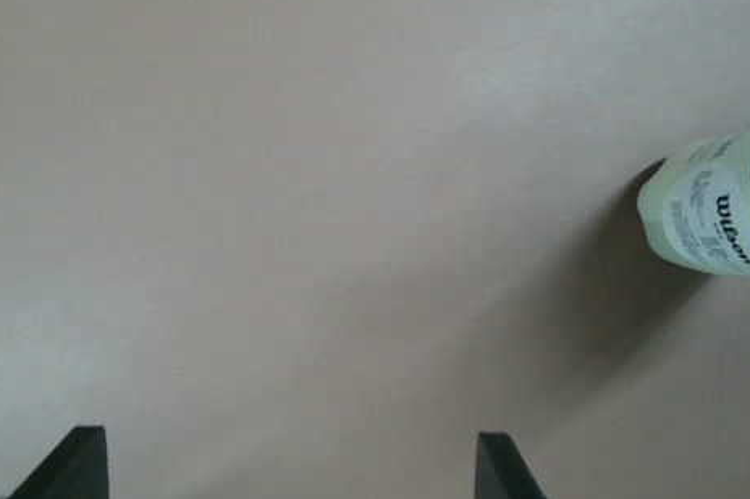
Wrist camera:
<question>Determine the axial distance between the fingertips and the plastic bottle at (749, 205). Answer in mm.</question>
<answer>The approach-axis offset between the TCP and the plastic bottle at (749, 205) is 107 mm.</answer>
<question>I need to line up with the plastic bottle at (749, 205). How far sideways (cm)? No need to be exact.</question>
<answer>The left/right displacement of the plastic bottle at (749, 205) relative to the tool tip is 19 cm to the right.</answer>
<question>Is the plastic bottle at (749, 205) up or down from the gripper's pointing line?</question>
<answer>To aim directly at the plastic bottle at (749, 205), the end effector must shift, in its own frame, up.</answer>
